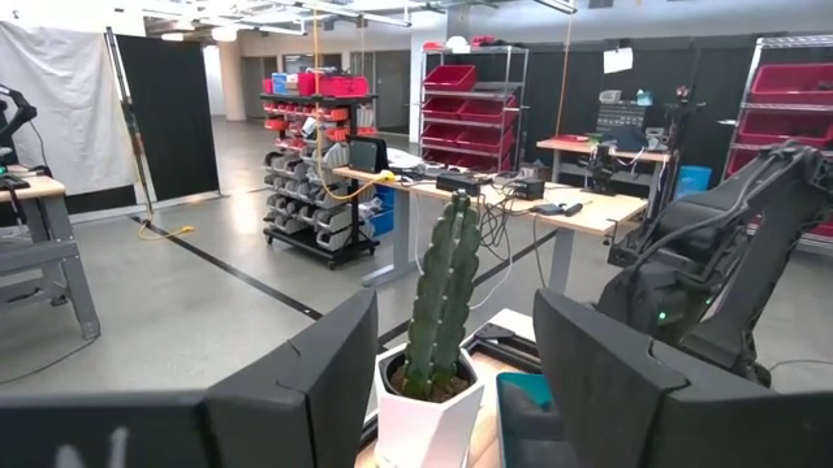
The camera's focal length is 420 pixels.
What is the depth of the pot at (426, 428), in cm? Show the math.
Actual span ~ 12.3 cm
Opposite edges: (378, 406), (479, 406)
Apparent span = 479 - 378 = 101 px
Depth = focal length * actual span / apparent span = 420 * 12.3 / 101 = 51.1 cm
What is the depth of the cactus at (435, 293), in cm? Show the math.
Actual span ~ 5.7 cm
Opposite edges: (417, 290), (467, 300)
Apparent span = sqrt((467 - 417)**2 + (300 - 290)**2) = 51 px
Depth = focal length * actual span / apparent span = 420 * 5.7 / 51 = 46.9 cm
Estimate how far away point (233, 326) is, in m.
2.564
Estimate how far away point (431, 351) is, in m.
0.493
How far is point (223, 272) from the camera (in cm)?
328.7
